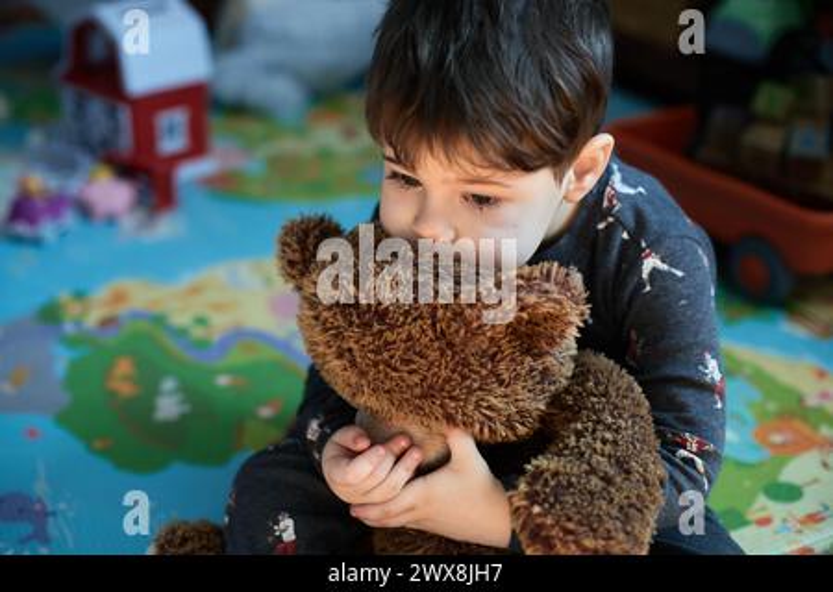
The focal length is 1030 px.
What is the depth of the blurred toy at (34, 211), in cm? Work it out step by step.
Opposite edges: (37, 175), (14, 237)
True size ≈ 8.2 cm
Size in pixels = √((37 - 14)² + (237 - 175)²) = 66 px
Depth = focal length · true size / size in pixels = 1030 · 8.2 / 66 = 128.0 cm
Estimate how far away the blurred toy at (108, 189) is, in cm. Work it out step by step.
Opposite edges: (86, 182), (129, 213)
True size ≈ 7.0 cm
Size in pixels = √((129 - 86)² + (213 - 182)²) = 53 px
Depth = focal length · true size / size in pixels = 1030 · 7.0 / 53 = 136.0 cm
